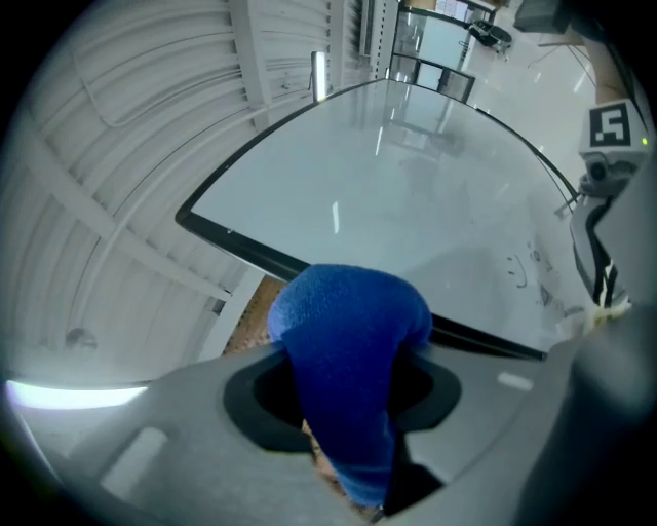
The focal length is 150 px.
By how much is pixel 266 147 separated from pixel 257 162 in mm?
44

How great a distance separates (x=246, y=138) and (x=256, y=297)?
4.930 ft

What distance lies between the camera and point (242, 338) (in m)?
1.20

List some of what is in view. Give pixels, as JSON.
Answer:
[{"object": "blue cloth", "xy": [353, 350]}]

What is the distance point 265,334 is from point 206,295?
704 millimetres

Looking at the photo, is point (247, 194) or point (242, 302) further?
point (242, 302)

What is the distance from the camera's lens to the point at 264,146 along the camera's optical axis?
0.683 ft

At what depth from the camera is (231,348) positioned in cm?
114.3

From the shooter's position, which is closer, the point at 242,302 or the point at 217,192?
the point at 217,192

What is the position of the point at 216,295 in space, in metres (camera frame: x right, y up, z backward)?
(-1.177, -0.311, -1.307)

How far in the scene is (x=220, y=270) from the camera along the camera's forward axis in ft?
4.35

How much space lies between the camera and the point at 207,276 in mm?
1196

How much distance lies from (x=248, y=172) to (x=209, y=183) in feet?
0.20

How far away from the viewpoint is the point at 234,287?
4.830 ft

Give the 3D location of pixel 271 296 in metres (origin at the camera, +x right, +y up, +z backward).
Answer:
(-0.615, -0.315, -1.430)

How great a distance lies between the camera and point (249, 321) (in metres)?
1.29

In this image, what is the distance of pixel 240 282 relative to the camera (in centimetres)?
150.5
